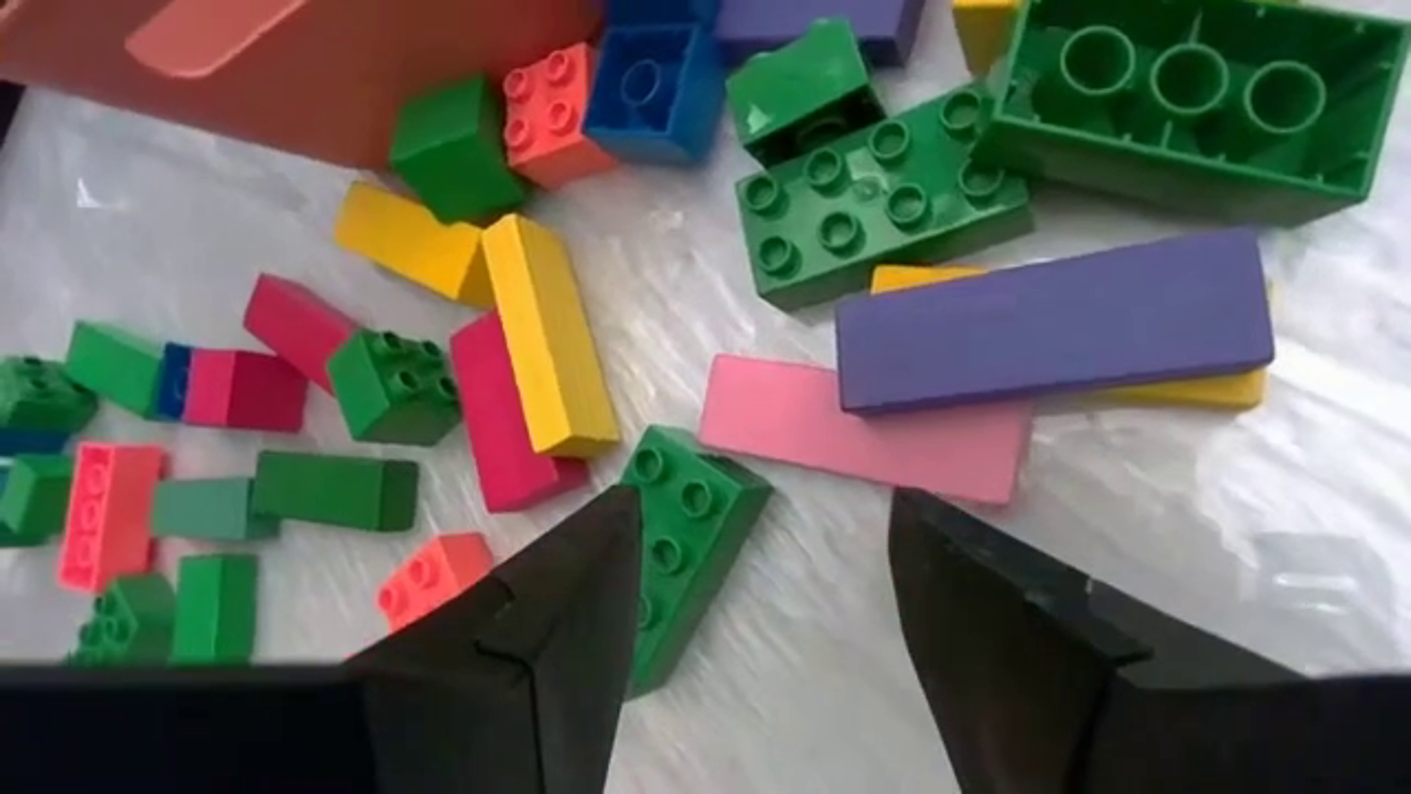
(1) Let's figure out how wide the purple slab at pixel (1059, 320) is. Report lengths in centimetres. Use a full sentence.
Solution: A gripper closing on the purple slab at pixel (1059, 320) needs an opening of about 2.5 centimetres.
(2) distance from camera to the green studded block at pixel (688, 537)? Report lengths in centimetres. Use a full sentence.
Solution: The green studded block at pixel (688, 537) appears at a camera distance of 17.8 centimetres.
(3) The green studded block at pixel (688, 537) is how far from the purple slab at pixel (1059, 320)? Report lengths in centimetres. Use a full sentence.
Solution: Going straight from the purple slab at pixel (1059, 320) to the green studded block at pixel (688, 537) covers 9.6 centimetres.
